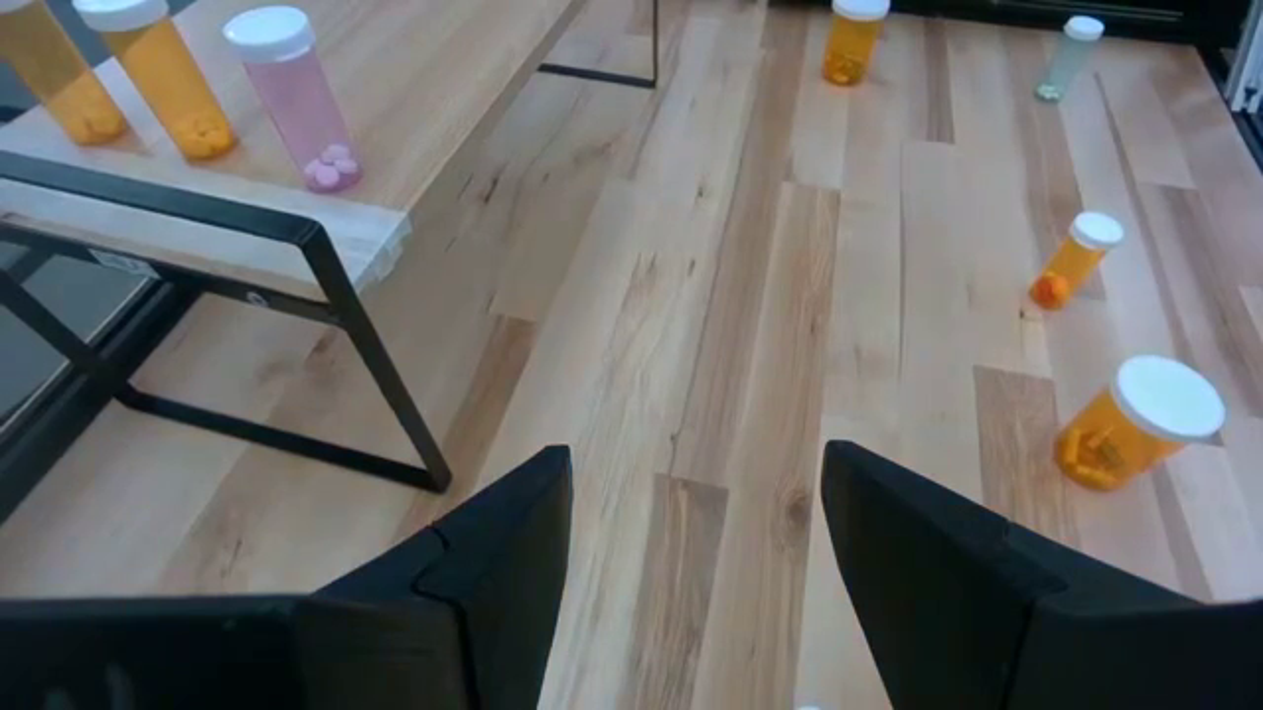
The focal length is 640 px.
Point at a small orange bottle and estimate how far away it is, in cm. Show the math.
Location: (1094, 237)
Endpoints: (1033, 301), (1109, 218)
Apparent size = √((1109 - 1033)² + (301 - 218)²) = 113 px
Physical size ≈ 6.5 cm
Distance from the camera = focal length × physical size / apparent size = 640 × 6.5 / 113 = 36.8 cm
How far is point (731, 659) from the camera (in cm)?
29.0
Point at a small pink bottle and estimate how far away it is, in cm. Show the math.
Location: (269, 32)
Endpoints: (269, 113), (326, 82)
Apparent size = √((326 - 269)² + (113 - 82)²) = 65 px
Physical size ≈ 2.3 cm
Distance from the camera = focal length × physical size / apparent size = 640 × 2.3 / 65 = 22.6 cm
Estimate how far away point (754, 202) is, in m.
0.475
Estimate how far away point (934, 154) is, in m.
0.510
